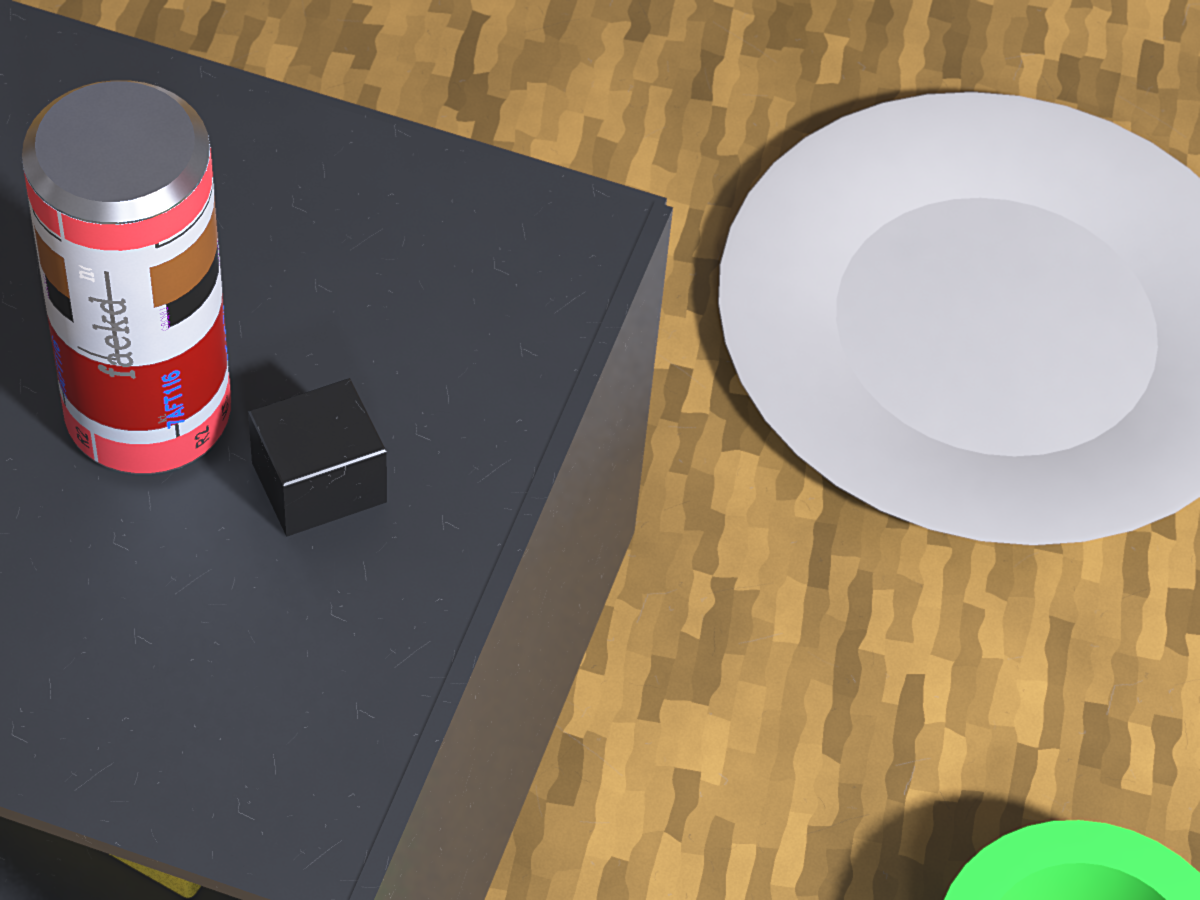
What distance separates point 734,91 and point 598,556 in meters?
0.300

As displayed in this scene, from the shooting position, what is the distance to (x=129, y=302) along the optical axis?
2.803ft

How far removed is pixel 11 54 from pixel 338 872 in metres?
0.339

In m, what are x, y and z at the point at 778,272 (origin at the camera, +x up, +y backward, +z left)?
(0.075, -1.237, -0.075)

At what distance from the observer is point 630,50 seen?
4.330 ft

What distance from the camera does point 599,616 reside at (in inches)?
45.20

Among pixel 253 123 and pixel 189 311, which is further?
pixel 253 123

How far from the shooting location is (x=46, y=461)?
933mm

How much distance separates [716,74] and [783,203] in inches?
3.51

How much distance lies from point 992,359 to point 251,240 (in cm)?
37.0

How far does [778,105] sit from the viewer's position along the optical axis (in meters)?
1.306

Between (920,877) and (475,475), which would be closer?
(475,475)

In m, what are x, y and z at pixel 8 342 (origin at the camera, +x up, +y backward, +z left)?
(0.035, -0.959, 0.193)

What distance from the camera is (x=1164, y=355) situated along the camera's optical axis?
1232 mm

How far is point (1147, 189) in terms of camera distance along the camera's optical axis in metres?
1.274

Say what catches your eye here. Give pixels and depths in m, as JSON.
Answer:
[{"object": "plate", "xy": [977, 316], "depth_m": 1.240}, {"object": "can", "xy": [130, 273], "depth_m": 0.844}]

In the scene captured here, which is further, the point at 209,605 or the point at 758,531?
the point at 758,531

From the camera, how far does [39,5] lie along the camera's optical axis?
1315 mm
